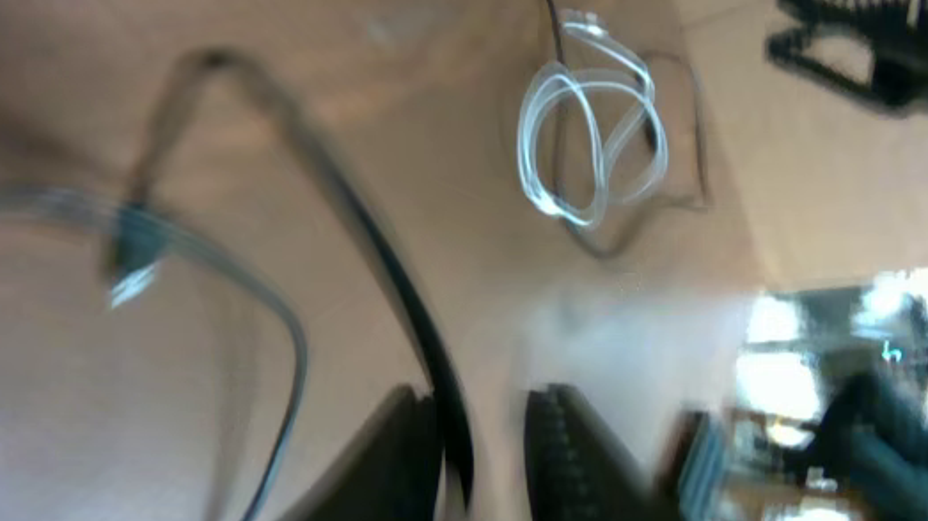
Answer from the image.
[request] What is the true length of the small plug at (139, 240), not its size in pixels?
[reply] 3.7 centimetres
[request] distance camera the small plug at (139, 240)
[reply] 22.6 centimetres
